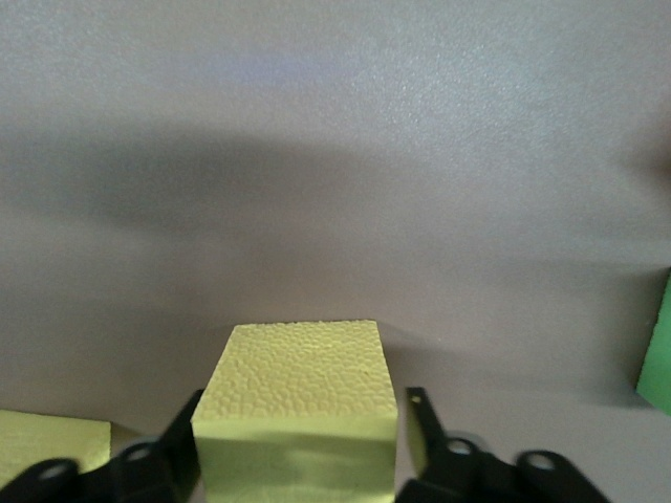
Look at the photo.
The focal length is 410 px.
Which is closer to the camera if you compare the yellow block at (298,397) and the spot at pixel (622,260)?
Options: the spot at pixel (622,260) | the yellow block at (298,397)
the yellow block at (298,397)
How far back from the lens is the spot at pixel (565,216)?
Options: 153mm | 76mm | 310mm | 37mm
153mm
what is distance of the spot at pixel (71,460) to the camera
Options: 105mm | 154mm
105mm
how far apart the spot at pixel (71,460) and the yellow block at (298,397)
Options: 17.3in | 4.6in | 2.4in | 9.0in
2.4in
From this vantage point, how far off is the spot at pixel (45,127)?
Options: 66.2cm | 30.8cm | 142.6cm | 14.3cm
14.3cm
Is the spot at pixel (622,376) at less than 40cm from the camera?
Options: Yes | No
Yes
